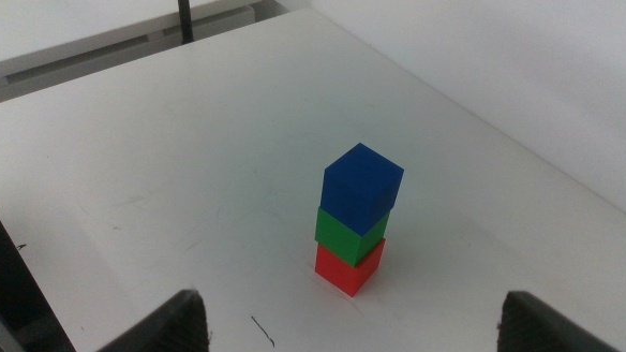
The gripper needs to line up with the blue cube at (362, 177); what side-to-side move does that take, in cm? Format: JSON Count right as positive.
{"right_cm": 2.2}
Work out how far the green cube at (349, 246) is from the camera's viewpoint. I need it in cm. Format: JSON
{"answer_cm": 45.0}
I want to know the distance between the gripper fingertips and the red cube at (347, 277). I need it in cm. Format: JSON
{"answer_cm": 36.7}
